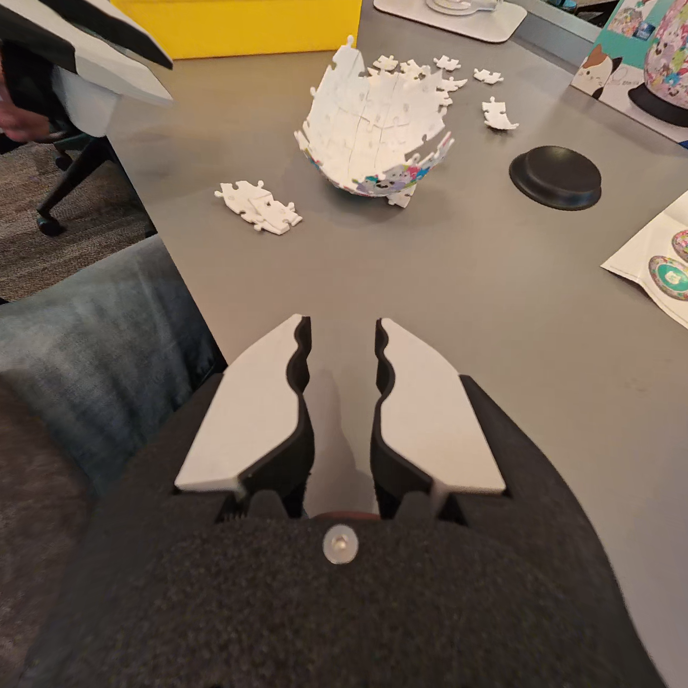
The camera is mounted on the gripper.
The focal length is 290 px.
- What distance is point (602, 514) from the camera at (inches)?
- 6 inches
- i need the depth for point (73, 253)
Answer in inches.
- 42 inches
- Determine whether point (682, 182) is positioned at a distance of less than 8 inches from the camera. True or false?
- False
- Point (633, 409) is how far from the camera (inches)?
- 8 inches
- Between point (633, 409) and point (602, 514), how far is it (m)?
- 0.08 metres
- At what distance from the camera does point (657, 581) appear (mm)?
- 151 millimetres
